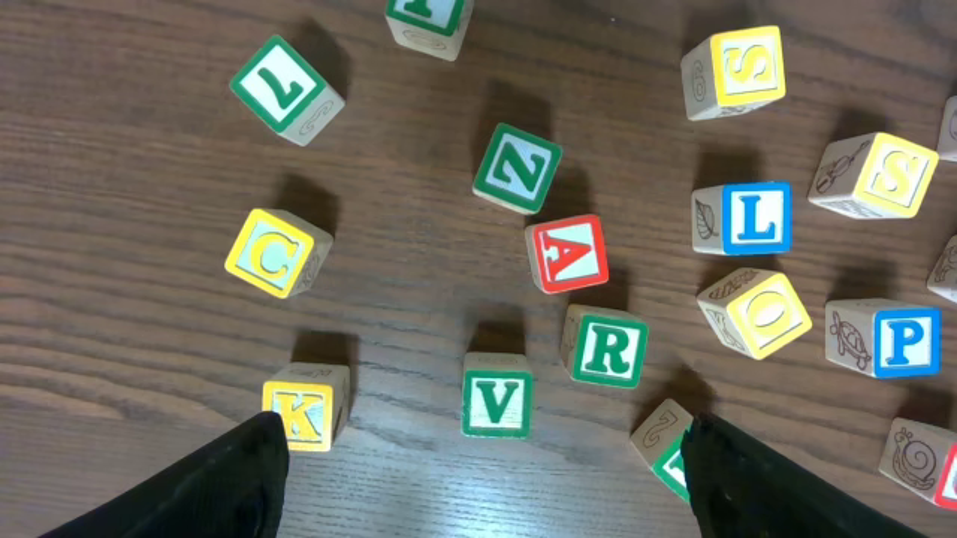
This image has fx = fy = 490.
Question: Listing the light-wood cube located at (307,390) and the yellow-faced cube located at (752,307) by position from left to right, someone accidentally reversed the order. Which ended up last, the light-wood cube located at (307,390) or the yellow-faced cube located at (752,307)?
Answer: the light-wood cube

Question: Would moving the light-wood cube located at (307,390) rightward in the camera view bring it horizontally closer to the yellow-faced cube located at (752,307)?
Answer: yes

